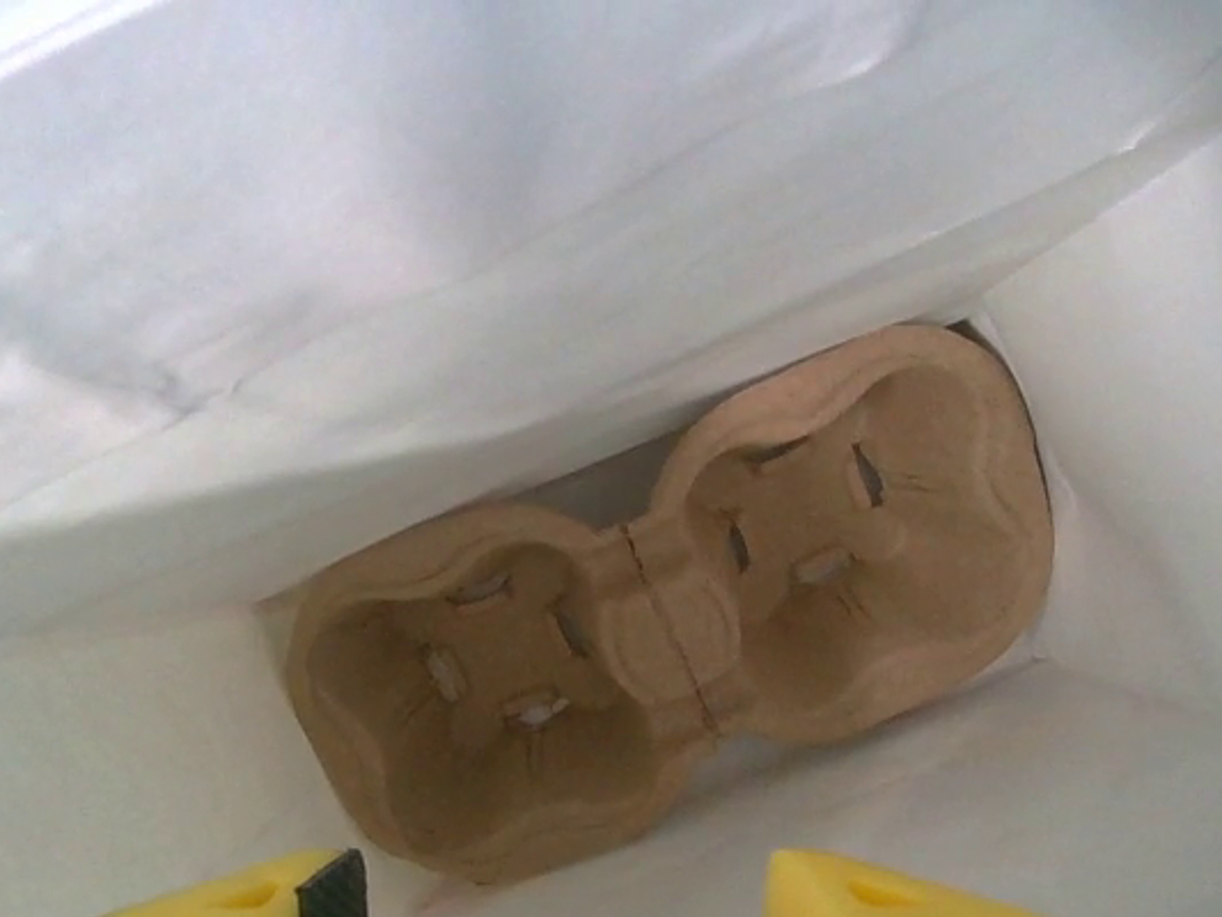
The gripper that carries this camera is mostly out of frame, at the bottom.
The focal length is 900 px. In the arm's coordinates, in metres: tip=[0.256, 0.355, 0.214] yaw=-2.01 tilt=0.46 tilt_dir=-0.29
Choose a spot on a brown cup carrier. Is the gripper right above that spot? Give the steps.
Brown cup carrier: pixel (519, 677)
Going straight down, the gripper lands at: (599, 666)
Gap right in the picture ≈ -0.026 m
Gap up in the picture ≈ -0.004 m
Picture right, in the arm's axes = (cos(yaw), sin(yaw)) = (cos(-2.01), sin(-2.01)) = (-0.425, -0.905)
Picture up, in the arm's axes = (-sin(yaw), cos(yaw)) = (0.905, -0.425)
Move = gap right × picture right + gap up × picture up = -0.026 × (-0.425, -0.905) + (-0.004) × (0.905, -0.425) = (0.007, 0.025) m
New position = tip + move = (0.256, 0.355) + (0.007, 0.025) = (0.263, 0.380) m
Length of the move = √(0.007² + 0.025²) = 0.026 m
Lined up (within 0.02 m)? 0.026 ≥ 0.02, so no
